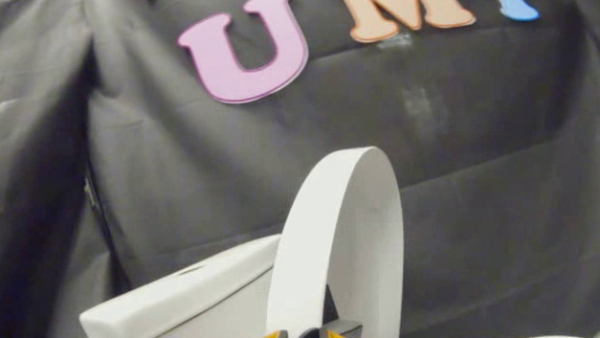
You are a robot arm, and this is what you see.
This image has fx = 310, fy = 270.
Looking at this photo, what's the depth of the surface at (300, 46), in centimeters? 65.9cm
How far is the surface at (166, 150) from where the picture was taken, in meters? 0.713m
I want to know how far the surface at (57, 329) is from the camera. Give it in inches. 15.6in
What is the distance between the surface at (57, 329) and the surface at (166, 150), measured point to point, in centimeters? 53.2cm
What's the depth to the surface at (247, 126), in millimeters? 691mm
